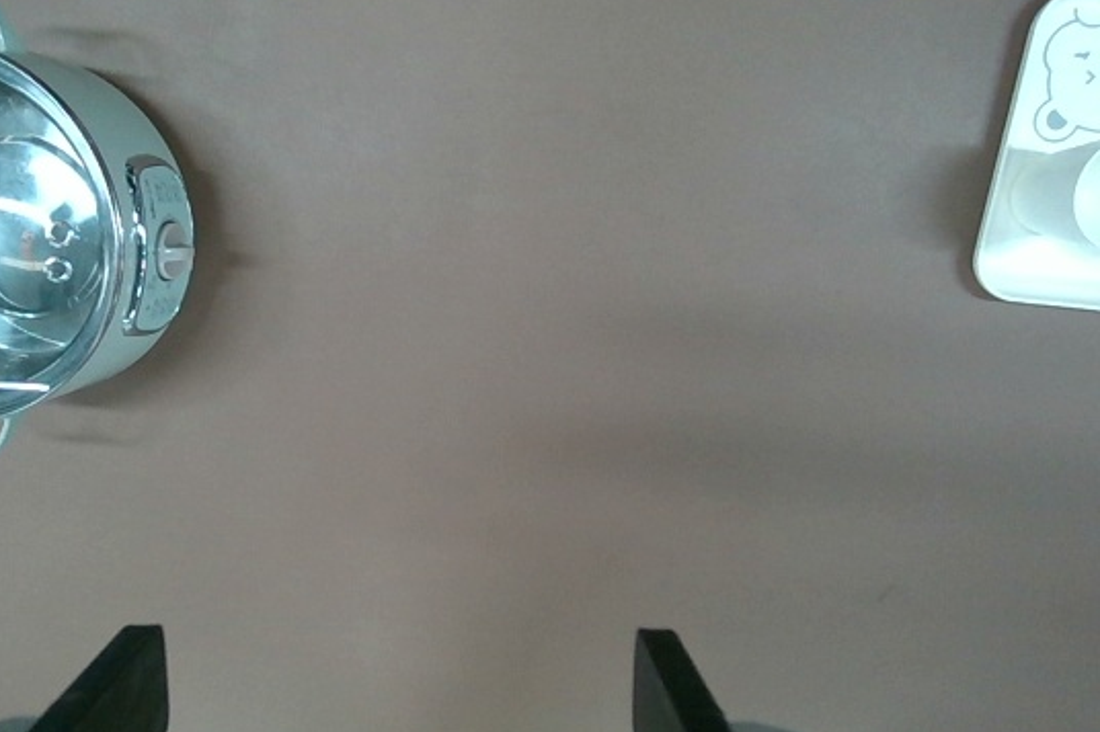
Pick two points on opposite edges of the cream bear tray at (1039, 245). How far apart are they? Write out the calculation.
Actual span ≈ 20.1 cm
Edges: (1037, 17), (1037, 302)
Apparent span = 302 − 17 = 285 px
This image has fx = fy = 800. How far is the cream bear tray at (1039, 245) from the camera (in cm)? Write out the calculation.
Depth = focal length × actual span ÷ apparent span = 800 × 20.1 ÷ 285 = 56.4 cm
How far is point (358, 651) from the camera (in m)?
0.689
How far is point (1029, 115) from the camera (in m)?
0.567
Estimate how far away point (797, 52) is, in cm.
57.0
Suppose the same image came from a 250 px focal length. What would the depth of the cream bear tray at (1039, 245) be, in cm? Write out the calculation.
Depth = focal length × actual span ÷ apparent span = 250 × 20.1 ÷ 285 = 17.6 cm
